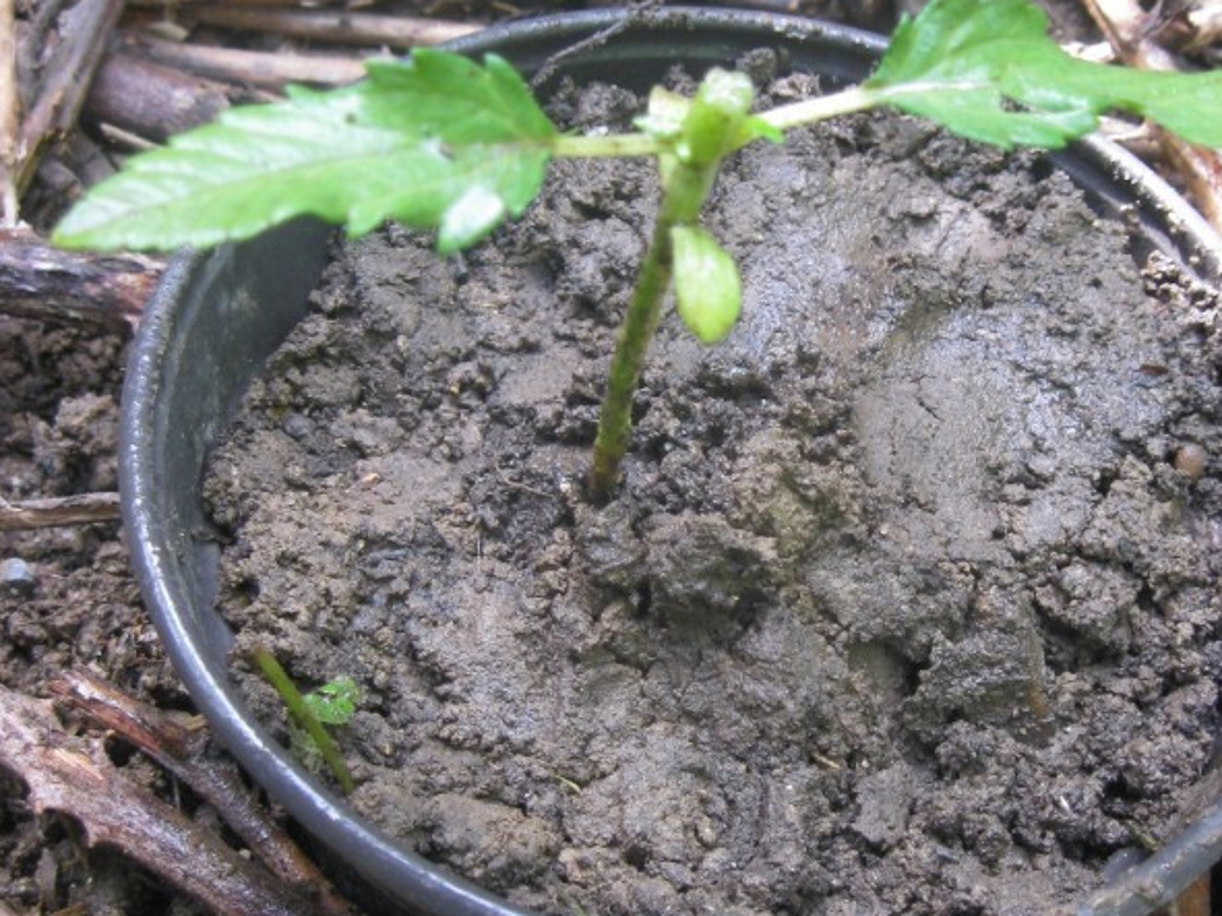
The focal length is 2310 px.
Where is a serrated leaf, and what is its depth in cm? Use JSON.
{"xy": [340, 162], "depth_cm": 17.2}
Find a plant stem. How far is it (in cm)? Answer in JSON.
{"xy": [654, 267], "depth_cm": 19.3}
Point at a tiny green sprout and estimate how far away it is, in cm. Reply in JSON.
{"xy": [511, 145], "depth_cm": 17.6}
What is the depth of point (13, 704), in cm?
23.2
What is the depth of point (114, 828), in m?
0.225
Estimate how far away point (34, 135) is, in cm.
26.5
